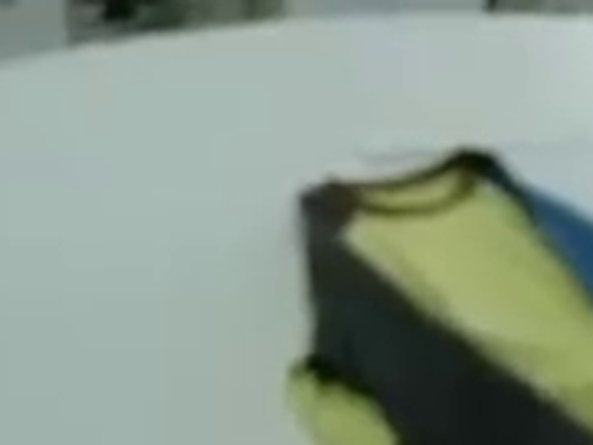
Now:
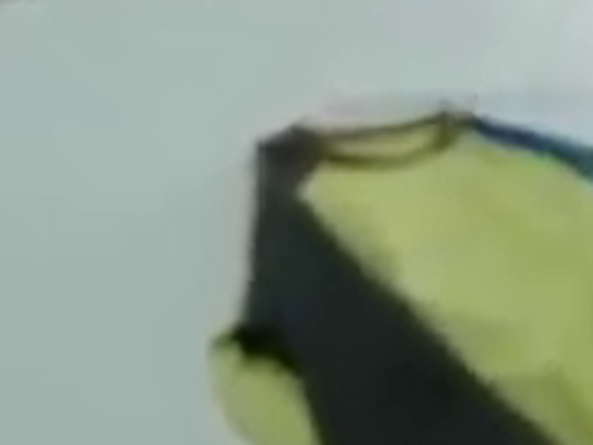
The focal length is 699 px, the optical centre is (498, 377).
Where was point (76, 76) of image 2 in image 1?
[105, 135]
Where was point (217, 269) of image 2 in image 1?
[277, 310]
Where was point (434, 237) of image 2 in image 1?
[474, 274]
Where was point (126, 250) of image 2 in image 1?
[186, 293]
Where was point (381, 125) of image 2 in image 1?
[407, 177]
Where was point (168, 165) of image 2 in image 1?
[213, 216]
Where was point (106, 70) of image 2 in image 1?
[133, 129]
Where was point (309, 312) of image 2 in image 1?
[375, 343]
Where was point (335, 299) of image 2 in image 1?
[397, 330]
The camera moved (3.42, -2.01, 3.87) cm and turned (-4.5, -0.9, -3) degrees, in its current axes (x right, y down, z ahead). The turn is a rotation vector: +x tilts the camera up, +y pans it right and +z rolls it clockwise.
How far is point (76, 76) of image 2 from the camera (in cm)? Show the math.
Same point in image 1: (105, 135)
Lens distortion: too large to triangulate
Depth by eye ≈ 53.9 cm
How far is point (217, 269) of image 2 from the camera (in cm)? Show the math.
Same point in image 1: (277, 310)
Lens distortion: too large to triangulate
Depth by eye ≈ 37.6 cm
